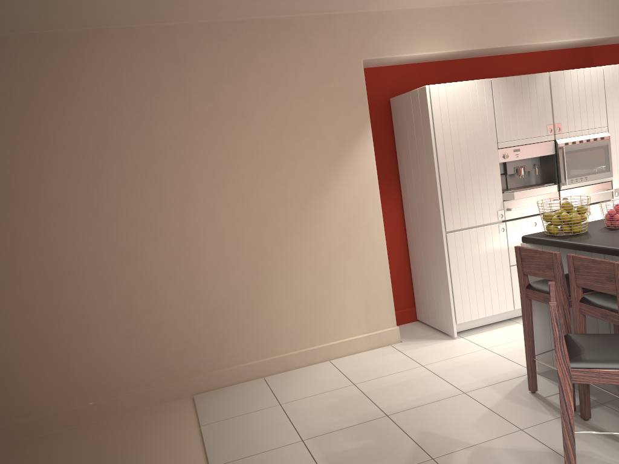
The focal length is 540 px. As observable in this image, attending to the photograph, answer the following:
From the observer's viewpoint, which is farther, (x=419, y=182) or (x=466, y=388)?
(x=419, y=182)

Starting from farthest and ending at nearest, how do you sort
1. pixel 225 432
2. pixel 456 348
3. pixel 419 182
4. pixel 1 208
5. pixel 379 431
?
pixel 419 182 → pixel 456 348 → pixel 1 208 → pixel 225 432 → pixel 379 431

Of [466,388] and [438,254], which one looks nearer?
[466,388]

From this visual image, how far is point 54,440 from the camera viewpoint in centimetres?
404

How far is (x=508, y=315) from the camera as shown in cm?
513

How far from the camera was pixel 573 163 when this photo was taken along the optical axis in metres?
5.06

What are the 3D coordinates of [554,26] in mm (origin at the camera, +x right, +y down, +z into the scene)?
(2409, -1986, 5269)

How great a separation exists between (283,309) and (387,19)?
107 inches

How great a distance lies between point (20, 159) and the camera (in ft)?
13.1

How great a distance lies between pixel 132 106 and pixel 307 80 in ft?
4.77

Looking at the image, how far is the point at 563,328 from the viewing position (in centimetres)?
259

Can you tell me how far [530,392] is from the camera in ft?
12.0

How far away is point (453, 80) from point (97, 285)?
391 cm

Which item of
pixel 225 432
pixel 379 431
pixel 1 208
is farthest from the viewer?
pixel 1 208

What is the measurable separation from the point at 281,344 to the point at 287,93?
2164 millimetres

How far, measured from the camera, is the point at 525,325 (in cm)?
360

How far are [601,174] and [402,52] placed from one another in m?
2.27

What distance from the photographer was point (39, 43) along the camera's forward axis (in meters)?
3.97

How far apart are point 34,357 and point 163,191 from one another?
1.61 metres

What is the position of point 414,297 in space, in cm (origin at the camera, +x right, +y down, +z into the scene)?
(108, 71, 552)

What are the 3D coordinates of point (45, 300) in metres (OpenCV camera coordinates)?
(-2.03, 0.55, 4.11)

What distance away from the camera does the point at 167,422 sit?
4.06 metres

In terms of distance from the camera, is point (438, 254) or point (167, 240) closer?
point (167, 240)
